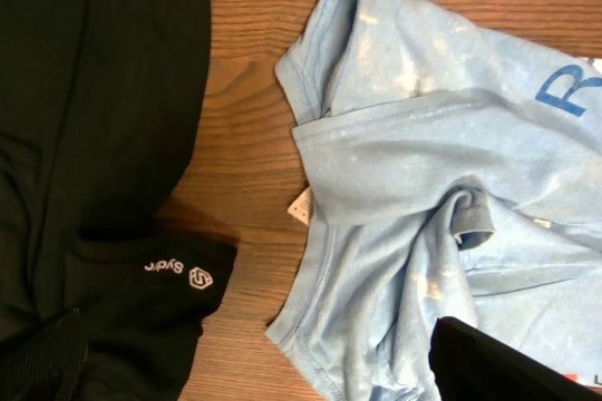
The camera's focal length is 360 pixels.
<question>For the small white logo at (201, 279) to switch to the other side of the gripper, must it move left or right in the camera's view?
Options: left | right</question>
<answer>right</answer>
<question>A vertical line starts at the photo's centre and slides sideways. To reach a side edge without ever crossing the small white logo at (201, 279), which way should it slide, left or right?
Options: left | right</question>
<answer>right</answer>
